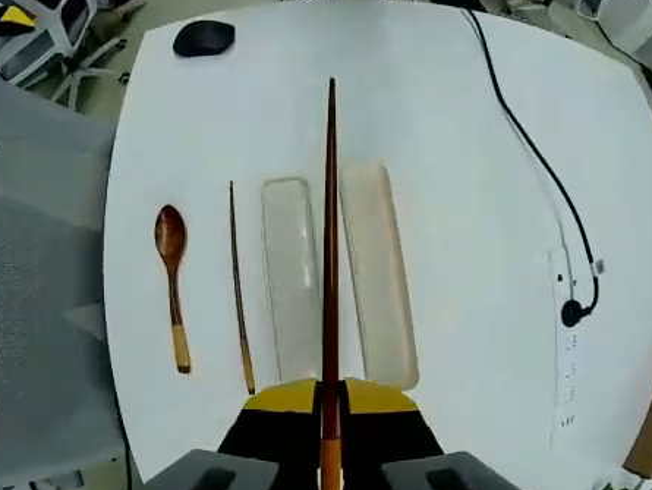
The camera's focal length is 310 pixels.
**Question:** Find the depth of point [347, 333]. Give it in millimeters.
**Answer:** Point [347, 333] sits about 315 millimeters away.

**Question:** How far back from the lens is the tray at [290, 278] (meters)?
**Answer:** Roughly 0.323 meters from the viewpoint.

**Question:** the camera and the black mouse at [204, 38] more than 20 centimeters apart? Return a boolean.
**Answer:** true

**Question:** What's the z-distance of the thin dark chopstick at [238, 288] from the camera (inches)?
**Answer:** I'd estimate 12.6 inches.

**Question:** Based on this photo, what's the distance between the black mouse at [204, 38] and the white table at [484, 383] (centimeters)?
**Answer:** ~59.1 centimeters

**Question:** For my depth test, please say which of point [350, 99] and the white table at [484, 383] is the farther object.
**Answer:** That's point [350, 99].

